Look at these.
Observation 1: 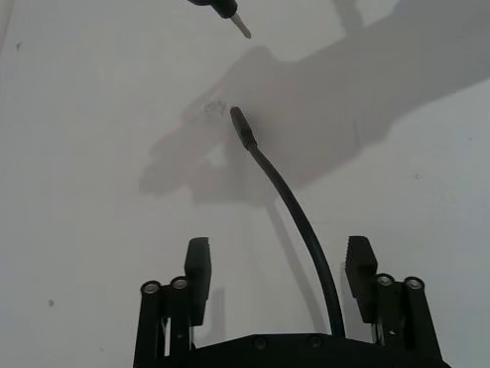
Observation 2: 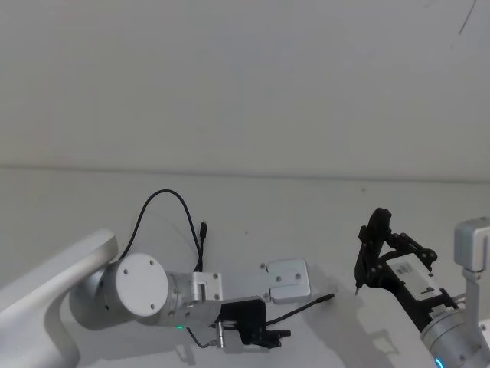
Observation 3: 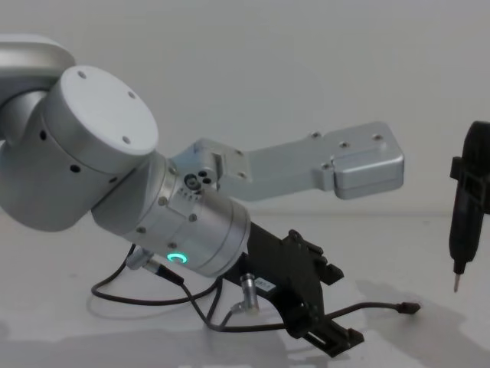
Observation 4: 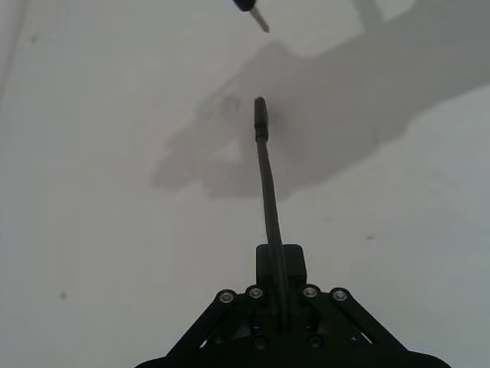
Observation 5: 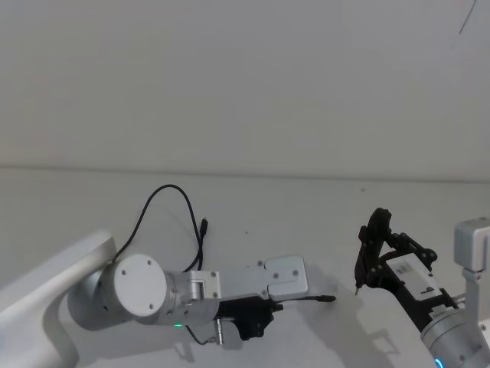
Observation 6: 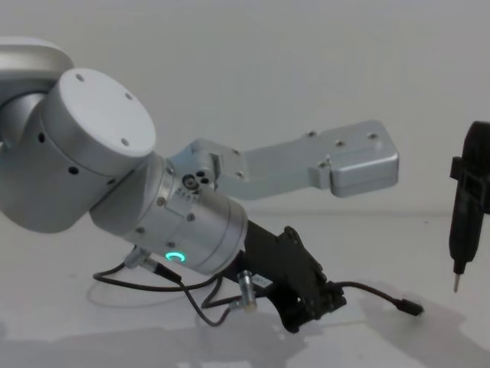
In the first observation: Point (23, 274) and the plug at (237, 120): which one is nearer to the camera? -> plug at (237, 120)
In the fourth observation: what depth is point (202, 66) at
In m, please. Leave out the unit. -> 0.274
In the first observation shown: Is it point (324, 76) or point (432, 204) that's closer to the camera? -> point (432, 204)
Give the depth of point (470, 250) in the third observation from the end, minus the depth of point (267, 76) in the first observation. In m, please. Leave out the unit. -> -0.084
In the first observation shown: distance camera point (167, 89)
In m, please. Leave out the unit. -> 0.286
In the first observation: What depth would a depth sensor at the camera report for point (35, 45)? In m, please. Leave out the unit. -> 0.403
